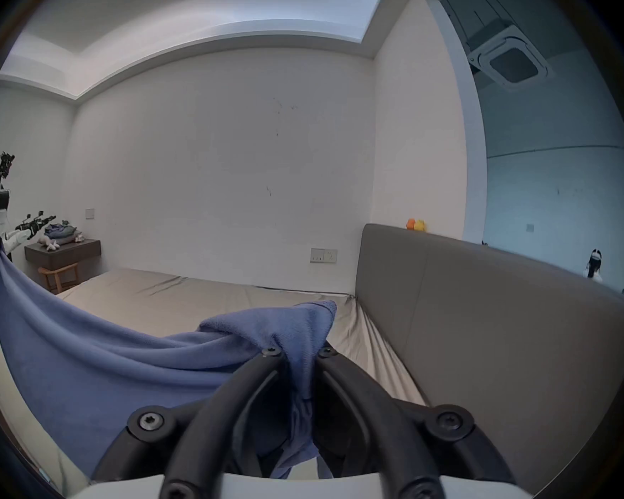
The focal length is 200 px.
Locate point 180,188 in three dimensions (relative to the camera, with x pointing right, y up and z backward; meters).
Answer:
(-0.915, 0.433, -1.182)

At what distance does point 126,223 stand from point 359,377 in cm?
187.6

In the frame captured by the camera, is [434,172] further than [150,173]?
No

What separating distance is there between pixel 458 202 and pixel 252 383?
748 millimetres

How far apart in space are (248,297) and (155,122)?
5.254ft

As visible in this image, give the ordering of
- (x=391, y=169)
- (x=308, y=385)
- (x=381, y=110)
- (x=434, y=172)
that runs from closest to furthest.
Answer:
1. (x=308, y=385)
2. (x=434, y=172)
3. (x=391, y=169)
4. (x=381, y=110)

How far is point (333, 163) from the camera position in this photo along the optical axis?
125.9 cm

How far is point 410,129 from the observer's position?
86.7cm

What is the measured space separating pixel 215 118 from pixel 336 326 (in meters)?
1.602

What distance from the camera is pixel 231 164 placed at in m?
1.201

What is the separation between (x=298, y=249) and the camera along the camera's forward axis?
130.7 cm

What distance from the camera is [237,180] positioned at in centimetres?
121.8

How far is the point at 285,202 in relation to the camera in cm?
126.5

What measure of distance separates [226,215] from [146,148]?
3.087 ft

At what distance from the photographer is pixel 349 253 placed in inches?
52.60

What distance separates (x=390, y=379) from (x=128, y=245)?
1943 millimetres

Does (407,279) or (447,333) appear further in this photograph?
(407,279)

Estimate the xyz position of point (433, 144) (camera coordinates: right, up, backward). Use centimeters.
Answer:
(51.7, 44.5, -68.5)

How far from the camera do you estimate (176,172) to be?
1.163m

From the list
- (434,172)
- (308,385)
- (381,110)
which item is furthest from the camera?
(381,110)

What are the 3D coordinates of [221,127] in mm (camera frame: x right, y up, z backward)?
(-617, 859, -1158)

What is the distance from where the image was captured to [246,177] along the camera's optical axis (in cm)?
122.2

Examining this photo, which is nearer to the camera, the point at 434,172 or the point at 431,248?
the point at 431,248
